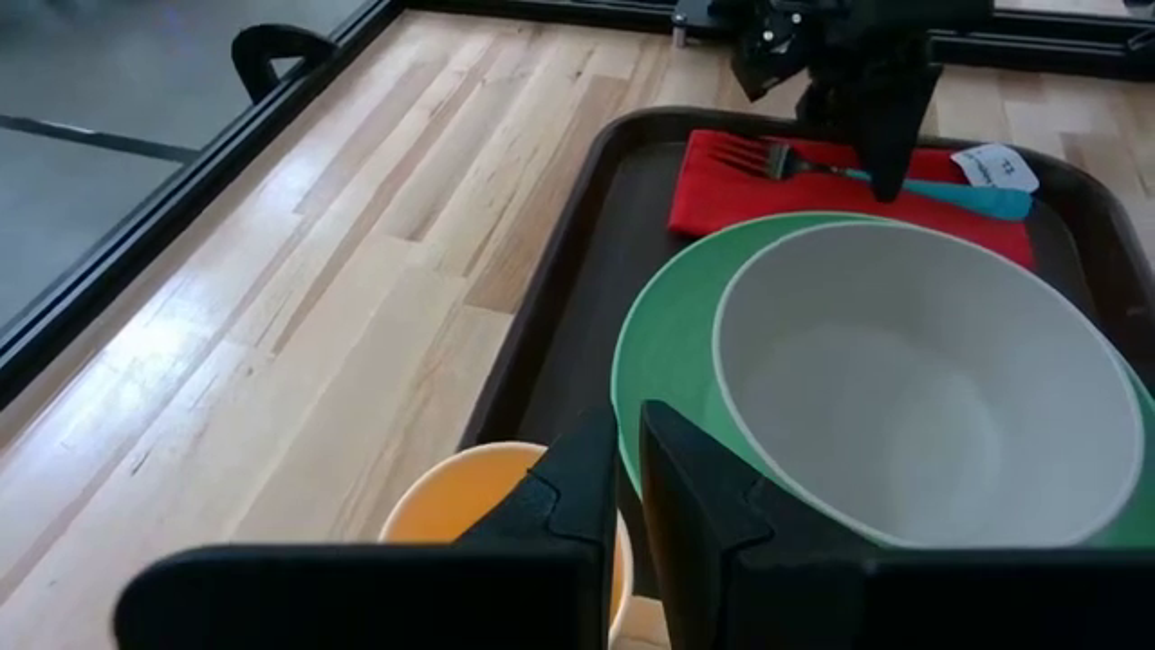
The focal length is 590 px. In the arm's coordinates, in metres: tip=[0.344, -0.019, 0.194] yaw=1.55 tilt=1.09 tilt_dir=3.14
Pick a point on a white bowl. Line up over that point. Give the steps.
White bowl: pixel (928, 396)
Going straight down, the gripper lands at: (624, 601)
Error right in the picture ≈ 0.167 m
Error up in the picture ≈ 0.121 m
Picture right, in the arm's axes = (cos(yaw), sin(yaw)) = (cos(1.55), sin(1.55)) = (0.021, 1.000)
Picture up, in the arm's axes = (-sin(yaw), cos(yaw)) = (-1.000, 0.021)
Move = error right · picture right + error up · picture up = 0.167 · (0.021, 1.000) + 0.121 · (-1.000, 0.021) = (-0.117, 0.170) m
New position = tip + move = (0.344, -0.019) + (-0.117, 0.170) = (0.227, 0.151) m
Distance to move = √((-0.117)² + 0.170²) = 0.206 m
Lined up to begin with (within 0.02 m)? 0.206 ≥ 0.02, so no
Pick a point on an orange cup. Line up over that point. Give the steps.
Orange cup: pixel (466, 484)
Going straight down, the gripper lands at: (624, 601)
Error right in the picture ≈ -0.057 m
Error up in the picture ≈ 0.045 m
Picture right, in the arm's axes = (cos(yaw), sin(yaw)) = (cos(1.55), sin(1.55)) = (0.021, 1.000)
Picture up, in the arm's axes = (-sin(yaw), cos(yaw)) = (-1.000, 0.021)
Move = error right · picture right + error up · picture up = -0.057 · (0.021, 1.000) + 0.045 · (-1.000, 0.021) = (-0.046, -0.056) m
New position = tip + move = (0.344, -0.019) + (-0.046, -0.056) = (0.298, -0.075) m
Distance to move = √((-0.046)² + (-0.056)²) = 0.072 m
Lined up to begin with (within 0.02 m)? 0.072 ≥ 0.02, so no
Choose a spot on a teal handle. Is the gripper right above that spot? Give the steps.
Teal handle: pixel (1000, 204)
Going straight down, the gripper lands at: (624, 601)
Error right in the picture ≈ 0.267 m
Error up in the picture ≈ 0.266 m
Picture right, in the arm's axes = (cos(yaw), sin(yaw)) = (cos(1.55), sin(1.55)) = (0.021, 1.000)
Picture up, in the arm's axes = (-sin(yaw), cos(yaw)) = (-1.000, 0.021)
Move = error right · picture right + error up · picture up = 0.267 · (0.021, 1.000) + 0.266 · (-1.000, 0.021) = (-0.260, 0.273) m
New position = tip + move = (0.344, -0.019) + (-0.260, 0.273) = (0.084, 0.254) m
Distance to move = √((-0.260)² + 0.273²) = 0.377 m
Lined up (within 0.02 m)? 0.377 ≥ 0.02, so no
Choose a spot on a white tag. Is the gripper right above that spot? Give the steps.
White tag: pixel (993, 163)
Going straight down, the gripper lands at: (624, 601)
Error right in the picture ≈ 0.268 m
Error up in the picture ≈ 0.295 m
Picture right, in the arm's axes = (cos(yaw), sin(yaw)) = (cos(1.55), sin(1.55)) = (0.021, 1.000)
Picture up, in the arm's axes = (-sin(yaw), cos(yaw)) = (-1.000, 0.021)
Move = error right · picture right + error up · picture up = 0.268 · (0.021, 1.000) + 0.295 · (-1.000, 0.021) = (-0.289, 0.274) m
New position = tip + move = (0.344, -0.019) + (-0.289, 0.274) = (0.055, 0.255) m
Distance to move = √((-0.289)² + 0.274²) = 0.398 m
Lined up (within 0.02 m)? 0.398 ≥ 0.02, so no
